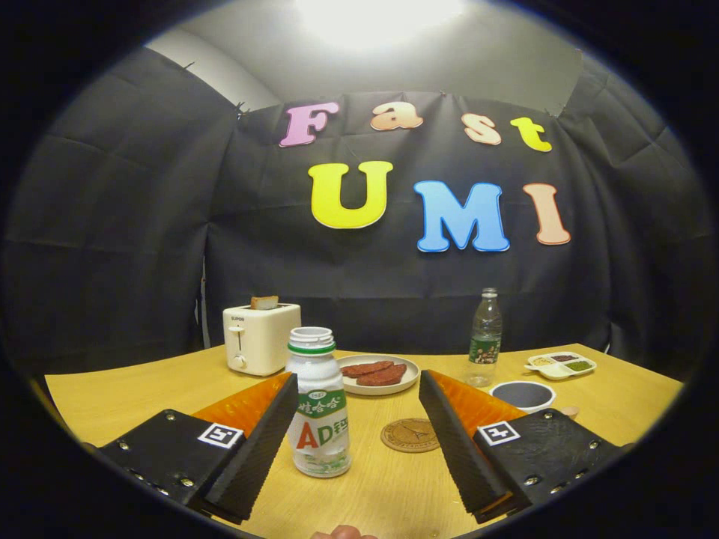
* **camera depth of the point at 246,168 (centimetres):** 94.7
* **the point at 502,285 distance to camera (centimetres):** 79.8
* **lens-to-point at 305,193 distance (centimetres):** 90.6
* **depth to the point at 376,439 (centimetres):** 22.7
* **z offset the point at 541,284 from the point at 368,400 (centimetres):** 43.8
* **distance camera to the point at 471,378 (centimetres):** 39.2
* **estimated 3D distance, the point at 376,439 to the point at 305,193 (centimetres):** 92.1
